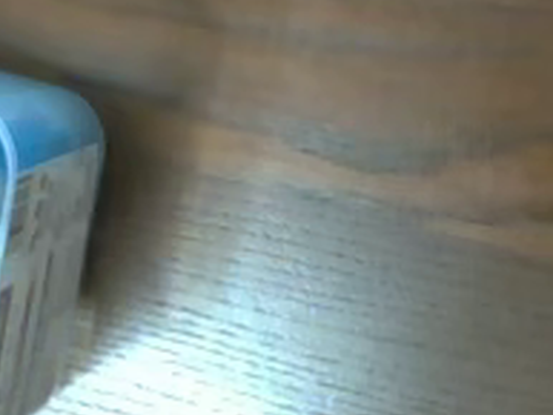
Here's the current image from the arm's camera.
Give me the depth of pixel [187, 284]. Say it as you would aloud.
Thirty-two centimetres
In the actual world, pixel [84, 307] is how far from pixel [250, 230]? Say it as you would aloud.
Seven centimetres
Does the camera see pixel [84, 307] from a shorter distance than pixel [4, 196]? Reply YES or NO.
NO
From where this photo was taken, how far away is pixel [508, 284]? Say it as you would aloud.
Twenty-nine centimetres
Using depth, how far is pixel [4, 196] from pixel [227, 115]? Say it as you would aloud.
Eight centimetres
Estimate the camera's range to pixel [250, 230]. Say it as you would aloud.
Thirty-one centimetres
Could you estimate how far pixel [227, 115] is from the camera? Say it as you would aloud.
Thirty centimetres
